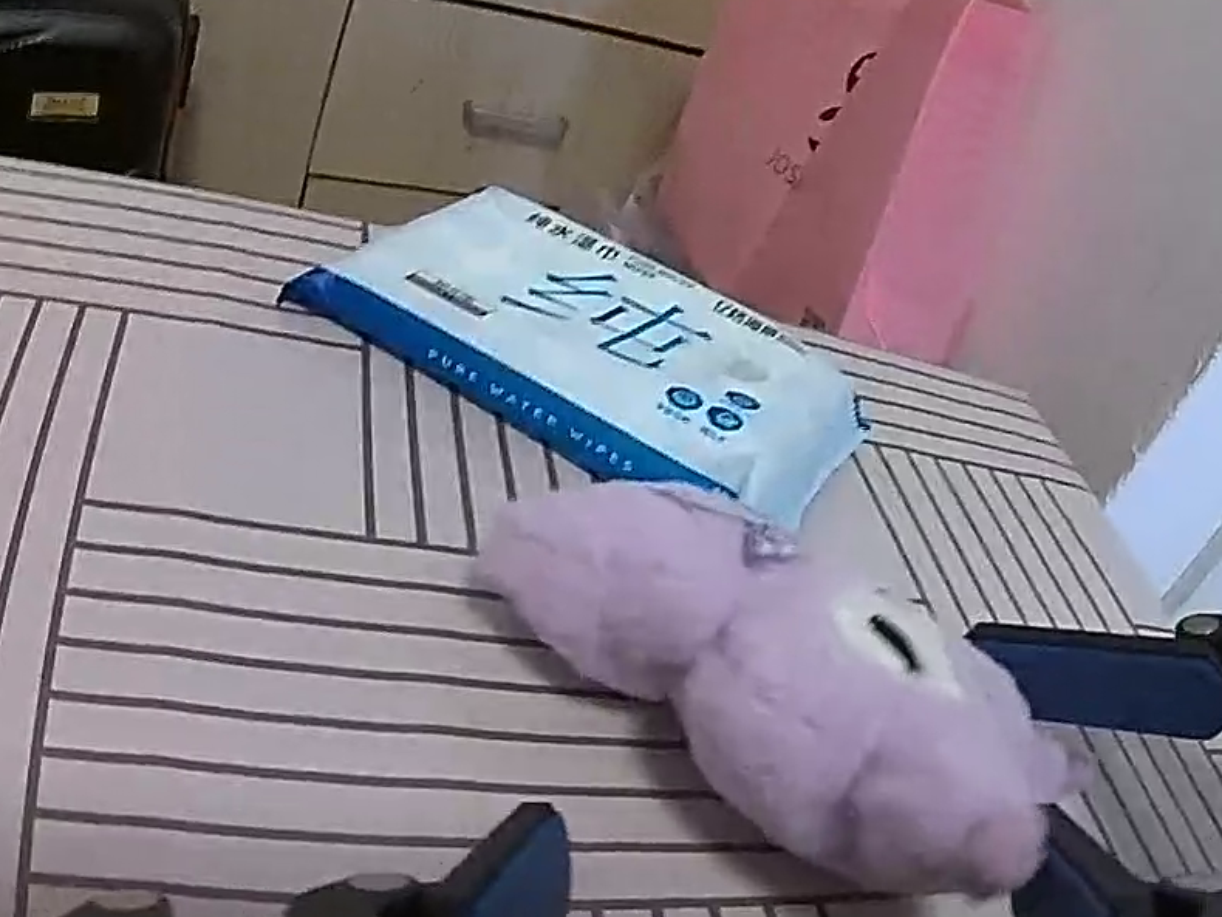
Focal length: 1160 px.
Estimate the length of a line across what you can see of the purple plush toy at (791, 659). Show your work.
Actual span ≈ 4.0 cm
Edge pixels: (705, 775), (851, 579)
Span in pixels = sqrt((851 - 705)^2 + (775 - 579)^2) = 244 px
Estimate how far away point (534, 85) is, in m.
0.97
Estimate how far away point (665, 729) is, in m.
0.20
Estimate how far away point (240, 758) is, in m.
0.16
